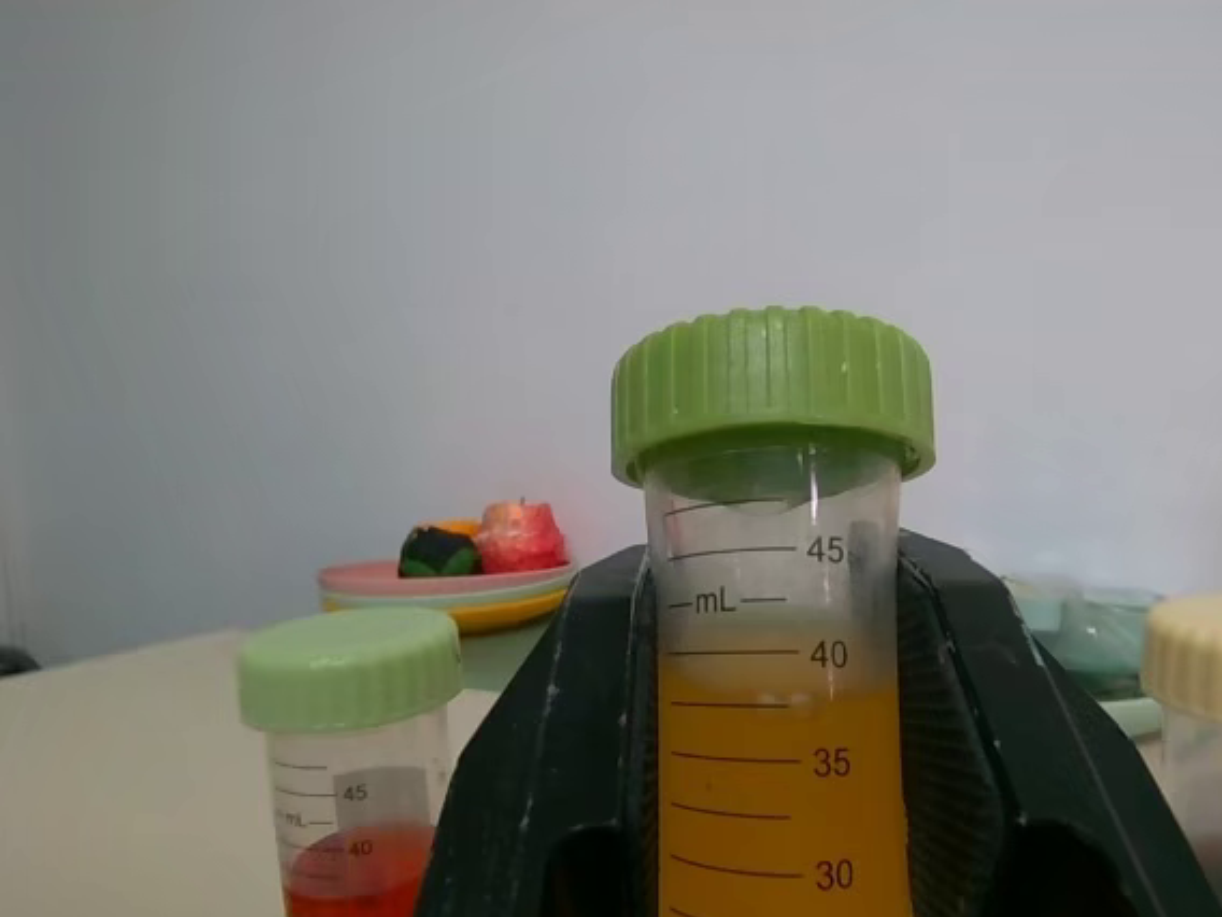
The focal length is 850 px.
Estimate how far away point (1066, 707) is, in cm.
6.6
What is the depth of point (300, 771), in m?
0.130
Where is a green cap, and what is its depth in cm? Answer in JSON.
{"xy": [356, 668], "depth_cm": 13.1}
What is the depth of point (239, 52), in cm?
81.0
